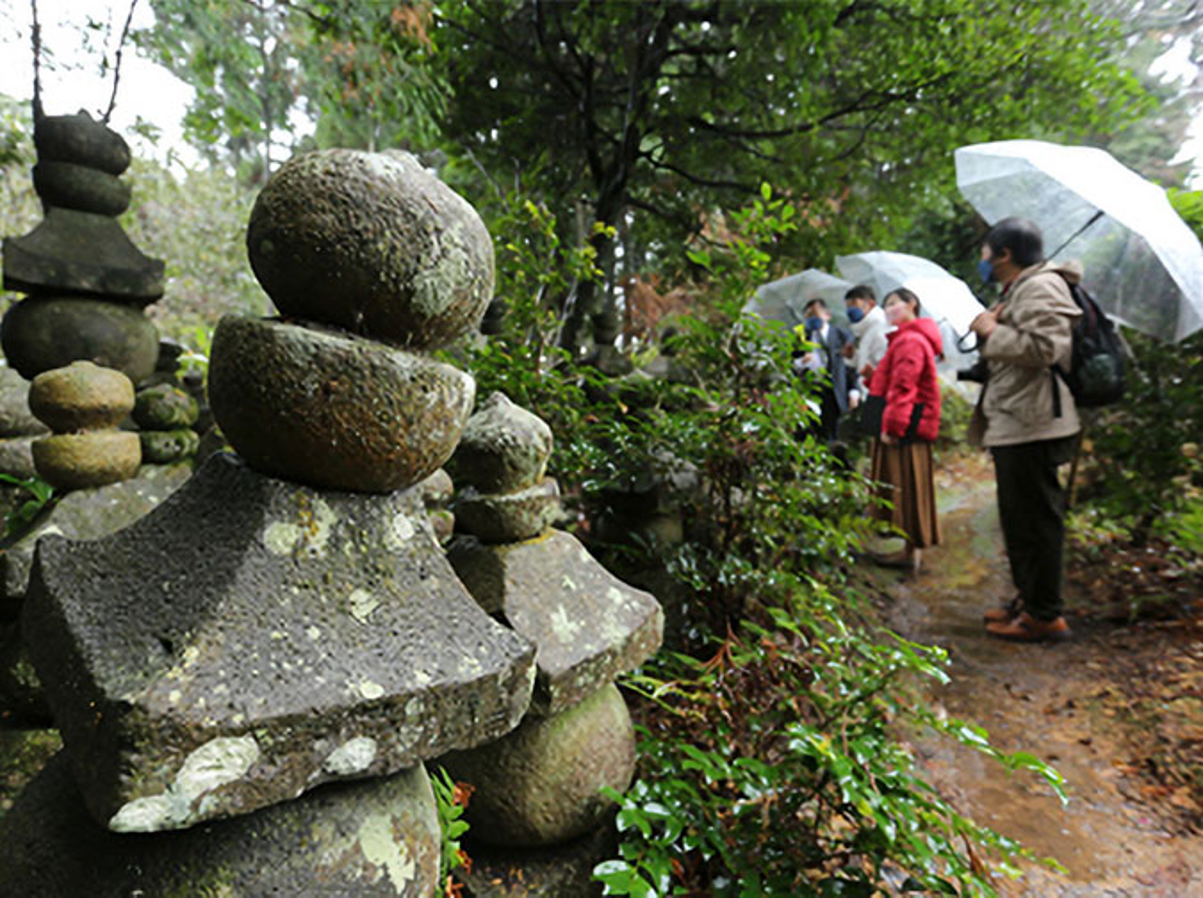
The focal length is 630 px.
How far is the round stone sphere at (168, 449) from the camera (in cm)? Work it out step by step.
Endpoints: (141, 447), (198, 444)
Physical size ≈ 21.7 cm
Size in the image = √((198 - 141)² + (447 - 444)²) = 57 px
Distance = focal length · physical size / size in the image = 630 · 21.7 / 57 = 239.8 cm
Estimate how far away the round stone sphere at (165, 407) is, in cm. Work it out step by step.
Endpoints: (132, 411), (199, 411)
Physical size ≈ 25.5 cm
Size in the image = 199 - 132 = 67 px
Distance = focal length · physical size / size in the image = 630 · 25.5 / 67 = 239.8 cm
